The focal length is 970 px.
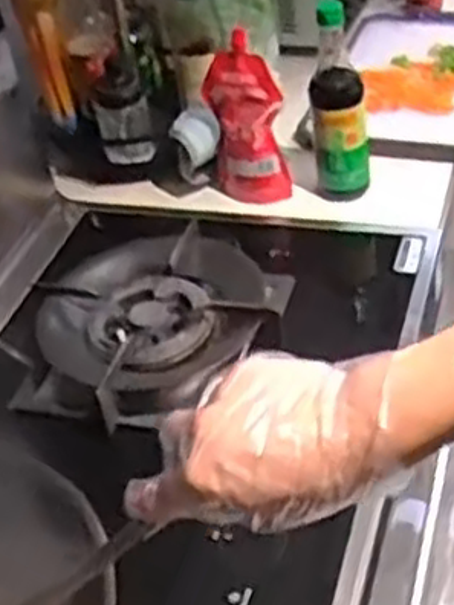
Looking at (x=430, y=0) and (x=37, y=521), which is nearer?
(x=37, y=521)

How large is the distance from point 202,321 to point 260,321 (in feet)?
0.203

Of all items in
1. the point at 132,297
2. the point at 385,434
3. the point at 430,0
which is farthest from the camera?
the point at 430,0

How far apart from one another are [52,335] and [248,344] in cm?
19.8

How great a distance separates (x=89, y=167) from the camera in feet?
4.360

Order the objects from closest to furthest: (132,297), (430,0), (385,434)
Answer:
(385,434) < (132,297) < (430,0)

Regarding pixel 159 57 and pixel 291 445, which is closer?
pixel 291 445

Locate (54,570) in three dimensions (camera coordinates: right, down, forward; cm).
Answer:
(-11.9, 18.7, 70.9)

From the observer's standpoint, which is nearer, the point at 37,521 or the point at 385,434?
the point at 385,434

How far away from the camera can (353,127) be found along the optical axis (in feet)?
3.832

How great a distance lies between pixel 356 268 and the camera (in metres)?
1.321

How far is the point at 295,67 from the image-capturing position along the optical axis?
146.8cm

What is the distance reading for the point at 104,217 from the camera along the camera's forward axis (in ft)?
4.491

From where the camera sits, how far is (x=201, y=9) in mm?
1336

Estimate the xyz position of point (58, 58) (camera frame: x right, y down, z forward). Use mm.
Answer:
(-219, -321, 1285)

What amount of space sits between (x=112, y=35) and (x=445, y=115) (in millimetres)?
465

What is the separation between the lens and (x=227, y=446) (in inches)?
19.30

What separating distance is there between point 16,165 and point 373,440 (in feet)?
3.261

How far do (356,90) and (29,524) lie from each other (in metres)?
0.651

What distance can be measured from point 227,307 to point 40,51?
501mm

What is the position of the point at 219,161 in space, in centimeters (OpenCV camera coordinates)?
(-0.9, -18.5, 126.0)

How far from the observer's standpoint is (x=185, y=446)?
1.682 ft

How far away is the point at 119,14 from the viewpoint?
1.321 meters
